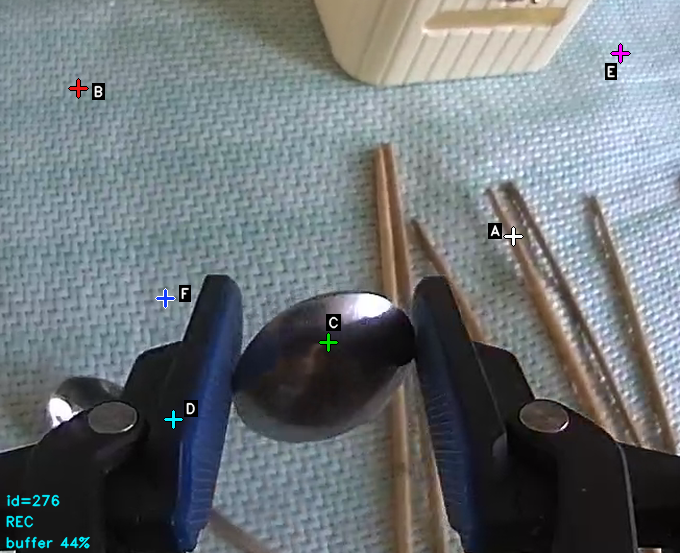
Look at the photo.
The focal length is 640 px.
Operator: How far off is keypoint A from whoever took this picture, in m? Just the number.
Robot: 0.349
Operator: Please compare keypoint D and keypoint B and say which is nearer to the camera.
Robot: keypoint D
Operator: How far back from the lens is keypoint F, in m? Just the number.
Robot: 0.304
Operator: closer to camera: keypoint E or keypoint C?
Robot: keypoint C
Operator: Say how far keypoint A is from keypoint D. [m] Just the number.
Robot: 0.291
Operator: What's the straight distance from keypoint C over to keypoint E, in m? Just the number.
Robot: 0.431
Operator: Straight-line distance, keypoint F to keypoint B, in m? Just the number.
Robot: 0.135
